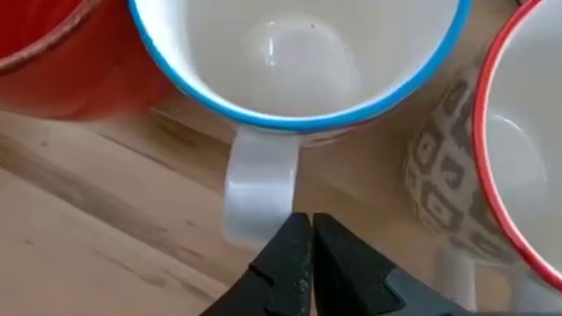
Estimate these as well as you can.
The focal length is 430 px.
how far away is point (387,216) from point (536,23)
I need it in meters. 0.151
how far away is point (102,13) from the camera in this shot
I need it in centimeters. 10.5
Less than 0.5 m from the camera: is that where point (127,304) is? yes
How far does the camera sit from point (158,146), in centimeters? 25.2
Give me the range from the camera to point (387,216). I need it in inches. 9.6
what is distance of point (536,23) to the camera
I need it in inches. 4.3
